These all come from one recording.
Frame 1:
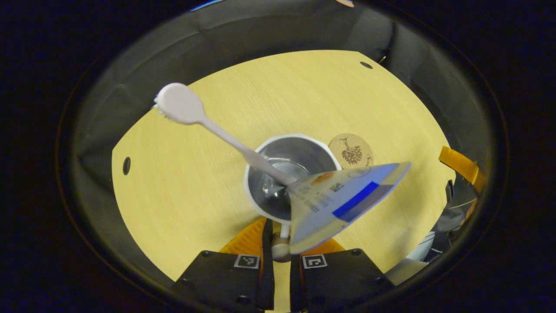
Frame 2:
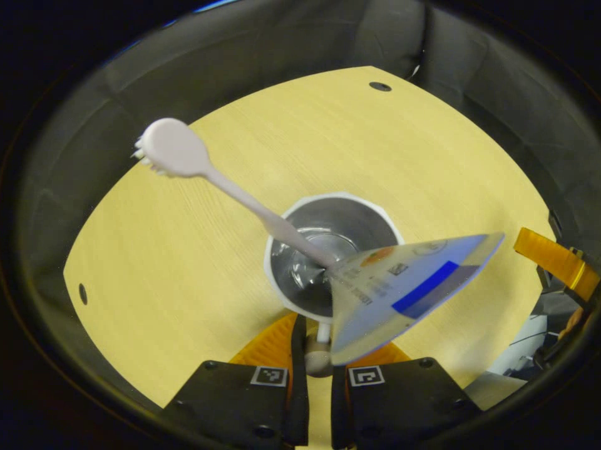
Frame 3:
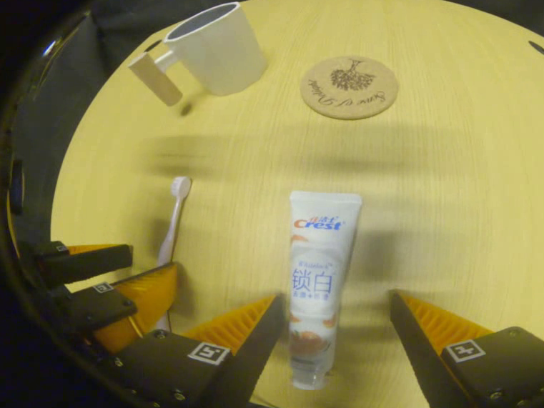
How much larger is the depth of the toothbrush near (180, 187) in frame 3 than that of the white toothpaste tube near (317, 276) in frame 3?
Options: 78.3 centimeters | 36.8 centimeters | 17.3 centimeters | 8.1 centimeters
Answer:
8.1 centimeters
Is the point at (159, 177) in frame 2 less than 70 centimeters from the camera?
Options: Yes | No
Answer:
Yes
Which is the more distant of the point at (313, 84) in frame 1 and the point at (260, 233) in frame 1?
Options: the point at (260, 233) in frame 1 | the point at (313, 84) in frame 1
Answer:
the point at (313, 84) in frame 1
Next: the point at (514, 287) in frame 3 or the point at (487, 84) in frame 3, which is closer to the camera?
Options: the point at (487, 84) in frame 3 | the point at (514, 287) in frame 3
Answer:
the point at (514, 287) in frame 3
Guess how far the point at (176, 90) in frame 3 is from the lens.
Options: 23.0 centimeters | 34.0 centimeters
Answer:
23.0 centimeters
